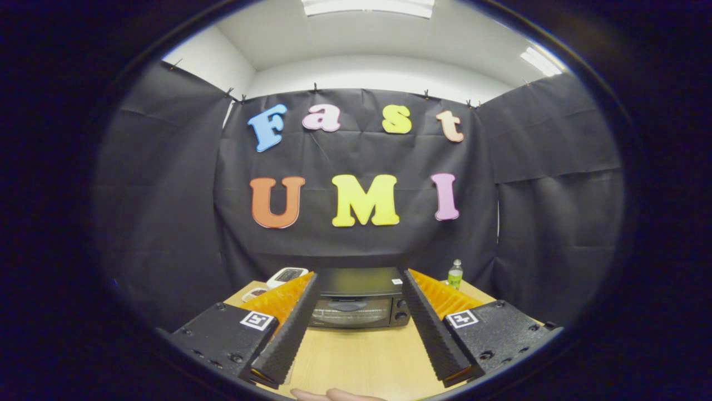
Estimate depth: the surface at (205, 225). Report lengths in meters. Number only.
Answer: 0.719
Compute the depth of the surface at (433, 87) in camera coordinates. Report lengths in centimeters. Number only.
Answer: 118.8
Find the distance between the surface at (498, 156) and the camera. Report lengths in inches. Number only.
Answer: 38.9
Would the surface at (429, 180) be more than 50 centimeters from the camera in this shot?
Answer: yes
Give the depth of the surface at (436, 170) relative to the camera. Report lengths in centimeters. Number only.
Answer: 103.2
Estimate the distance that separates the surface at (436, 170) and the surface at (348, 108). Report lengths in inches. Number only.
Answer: 29.3
